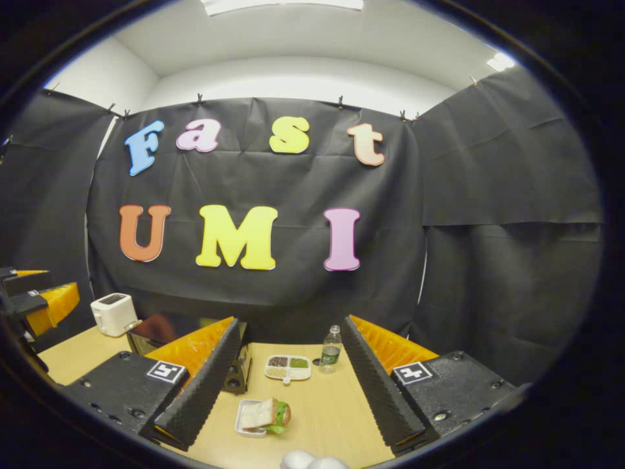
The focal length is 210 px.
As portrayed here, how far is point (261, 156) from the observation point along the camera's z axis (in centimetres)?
88.3

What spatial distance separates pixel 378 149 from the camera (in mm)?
989

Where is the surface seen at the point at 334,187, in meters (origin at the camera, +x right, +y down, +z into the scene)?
(0.101, -0.240, 0.923)

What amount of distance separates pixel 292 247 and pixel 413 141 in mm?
984

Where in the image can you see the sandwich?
[266, 414]

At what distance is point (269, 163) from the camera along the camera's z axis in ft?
2.913

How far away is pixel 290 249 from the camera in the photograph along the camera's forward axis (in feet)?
2.860

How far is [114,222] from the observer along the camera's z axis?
65.9cm

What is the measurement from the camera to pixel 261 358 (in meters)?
0.641

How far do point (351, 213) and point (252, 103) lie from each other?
85.3cm

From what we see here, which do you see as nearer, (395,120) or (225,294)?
(225,294)

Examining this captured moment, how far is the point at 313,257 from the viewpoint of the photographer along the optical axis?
0.879 metres

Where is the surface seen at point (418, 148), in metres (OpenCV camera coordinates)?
(0.628, -0.561, 1.003)

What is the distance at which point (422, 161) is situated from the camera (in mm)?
985

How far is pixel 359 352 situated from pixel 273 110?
3.848 feet

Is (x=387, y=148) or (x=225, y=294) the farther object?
(x=387, y=148)

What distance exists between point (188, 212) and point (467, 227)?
121.4 cm
